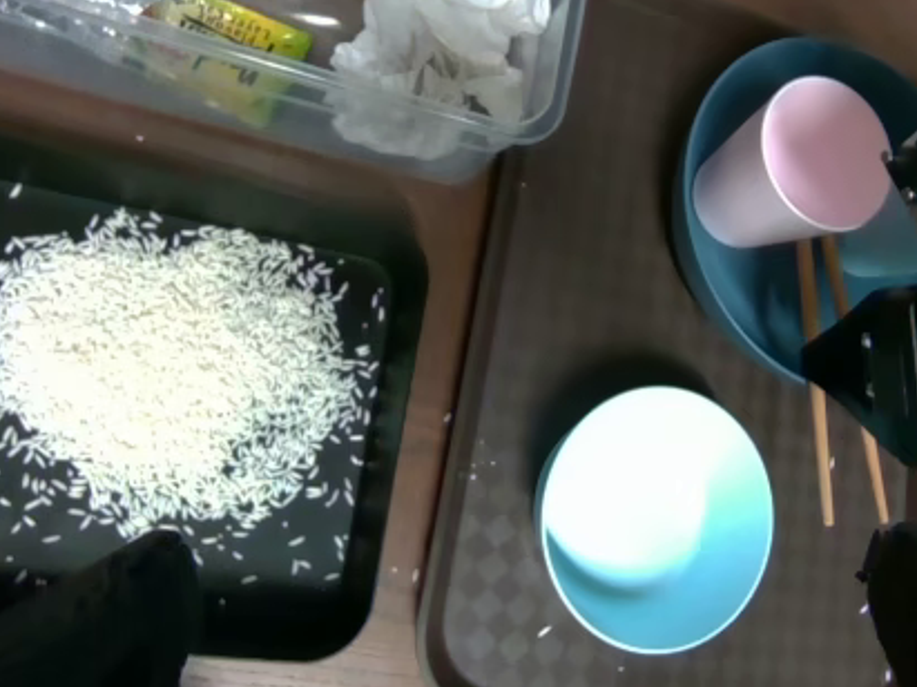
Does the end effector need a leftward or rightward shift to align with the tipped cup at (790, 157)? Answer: Going by the photo, right.
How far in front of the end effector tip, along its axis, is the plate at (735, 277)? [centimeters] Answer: Estimated 30.8 cm.
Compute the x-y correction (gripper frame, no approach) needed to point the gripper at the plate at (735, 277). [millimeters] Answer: Shift 118 mm right and 92 mm down.
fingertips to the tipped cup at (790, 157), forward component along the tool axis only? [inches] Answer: I'd say 10.5 in.
